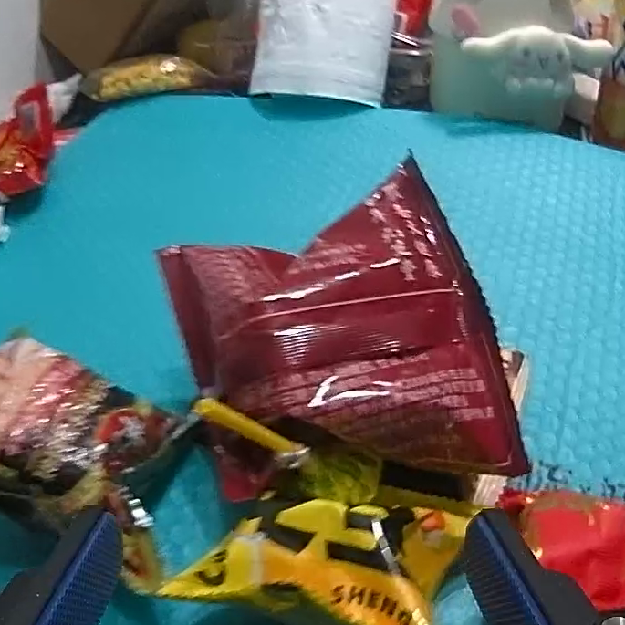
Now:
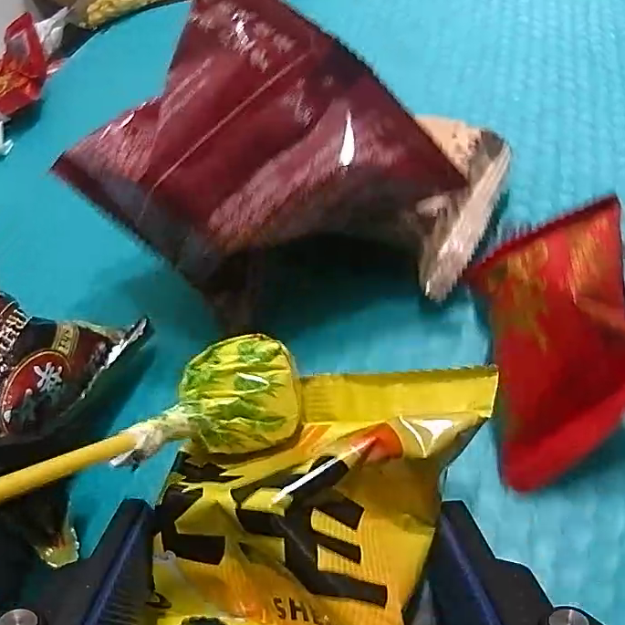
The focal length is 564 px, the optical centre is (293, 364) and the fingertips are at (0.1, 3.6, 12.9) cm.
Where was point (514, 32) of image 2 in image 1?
[541, 214]
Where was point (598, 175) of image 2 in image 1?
[603, 403]
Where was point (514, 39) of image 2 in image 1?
[540, 222]
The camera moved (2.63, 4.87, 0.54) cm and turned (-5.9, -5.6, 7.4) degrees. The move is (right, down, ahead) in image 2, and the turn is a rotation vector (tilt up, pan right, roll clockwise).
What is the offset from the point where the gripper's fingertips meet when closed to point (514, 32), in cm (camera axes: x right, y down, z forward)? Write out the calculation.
Match in image 1: (541, 214)
Lens distortion: too large to triangulate
Depth by eye ≈ 23.1 cm
Right of the camera ≈ 11.1 cm
Down from the camera ≈ -16.7 cm
Offset = (right, down, depth) − fingertips = (11.1, -16.7, 23.1) − (0.1, 3.6, 12.9) = (11.0, -20.3, 10.2) cm
Between the fingers? no
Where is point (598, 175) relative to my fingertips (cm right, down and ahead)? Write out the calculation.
Match in image 1: (603, 403)
Lens distortion: too large to triangulate
Depth by eye ≈ 17.6 cm
Right of the camera ≈ 11.2 cm
Down from the camera ≈ -6.9 cm
Offset = (right, down, depth) − fingertips = (11.2, -6.9, 17.6) − (0.1, 3.6, 12.9) = (11.1, -10.5, 4.7) cm
Between the fingers? no
